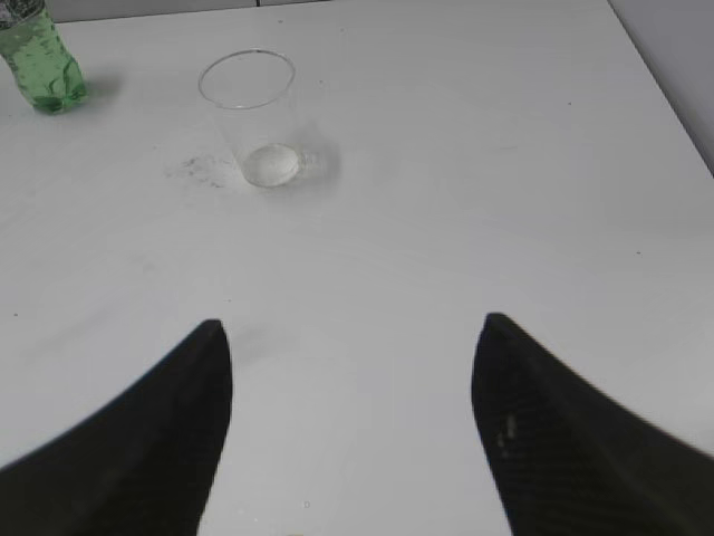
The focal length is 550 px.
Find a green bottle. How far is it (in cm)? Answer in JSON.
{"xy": [48, 75], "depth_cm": 52.5}
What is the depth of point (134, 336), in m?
0.384
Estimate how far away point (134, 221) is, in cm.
45.2
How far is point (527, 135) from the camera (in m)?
0.487
